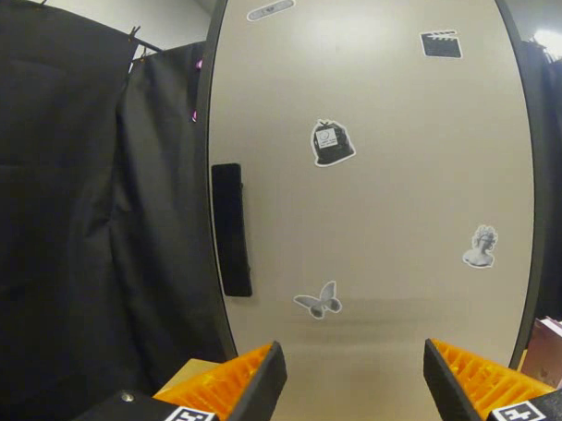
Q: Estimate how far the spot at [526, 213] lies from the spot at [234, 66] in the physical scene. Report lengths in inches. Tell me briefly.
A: Measured in 3D, the distance from the spot at [234, 66] to the spot at [526, 213] is 14.5 inches.
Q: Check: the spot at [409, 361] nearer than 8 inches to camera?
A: no
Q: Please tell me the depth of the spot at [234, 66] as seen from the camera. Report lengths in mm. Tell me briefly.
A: Relative to the camera, the spot at [234, 66] sits at a depth of 305 millimetres.
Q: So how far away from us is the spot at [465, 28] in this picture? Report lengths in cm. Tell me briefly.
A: The spot at [465, 28] sits 23.3 centimetres from the camera.
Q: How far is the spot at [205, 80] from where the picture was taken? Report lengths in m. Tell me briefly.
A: The spot at [205, 80] sits 0.314 metres from the camera.
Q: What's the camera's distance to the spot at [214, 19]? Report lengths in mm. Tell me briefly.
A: In camera coordinates, the spot at [214, 19] has a depth of 311 millimetres.
